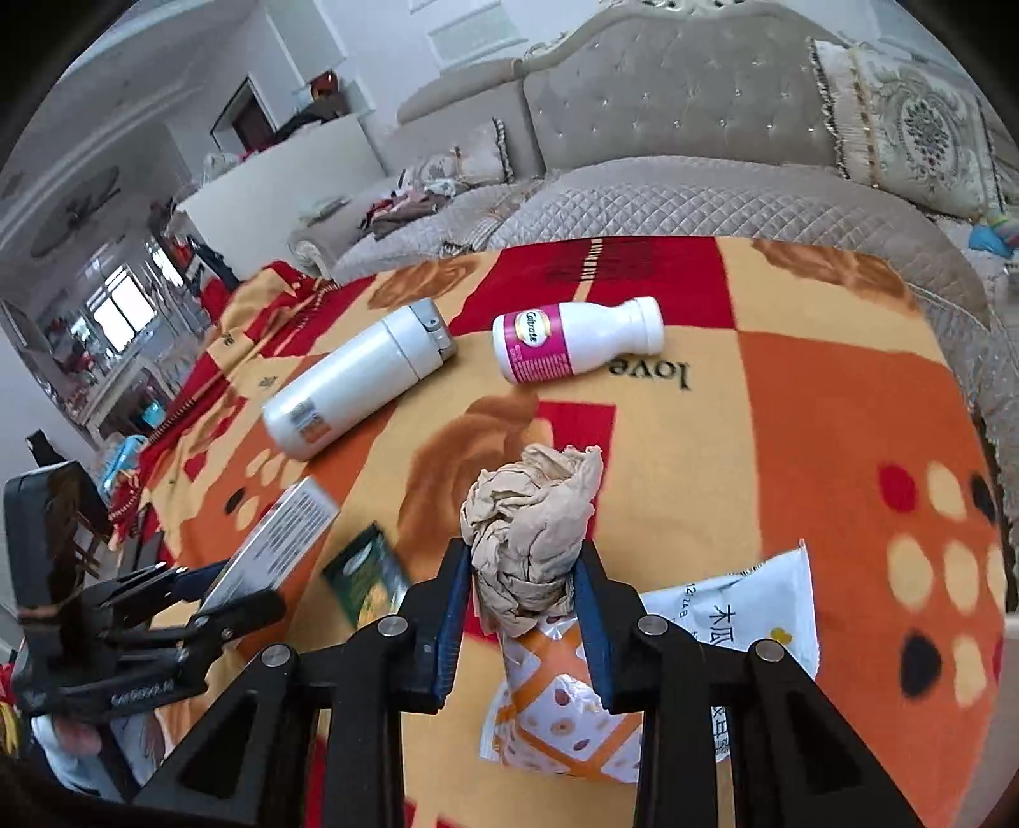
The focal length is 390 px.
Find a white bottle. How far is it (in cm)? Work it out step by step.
Pixel: (567, 337)
Opposite edges: (572, 302), (585, 371)
Apparent size = √((585 − 572)² + (371 − 302)²) = 70 px
Real size ≈ 4.5 cm
Depth = focal length × real size / apparent size = 390 × 4.5 / 70 = 25.1 cm
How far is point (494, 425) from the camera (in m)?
0.258
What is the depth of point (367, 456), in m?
0.285
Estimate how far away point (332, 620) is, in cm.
20.2
